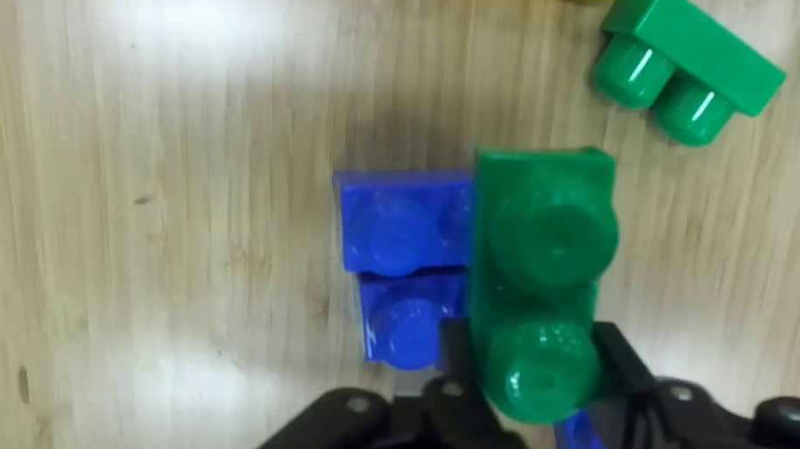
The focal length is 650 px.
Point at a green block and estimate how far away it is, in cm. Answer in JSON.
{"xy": [679, 68], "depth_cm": 24.3}
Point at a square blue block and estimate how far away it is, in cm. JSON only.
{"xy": [406, 208], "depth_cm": 20.9}
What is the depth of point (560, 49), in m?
0.26
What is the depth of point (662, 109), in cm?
25.9
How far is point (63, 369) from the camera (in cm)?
25.9
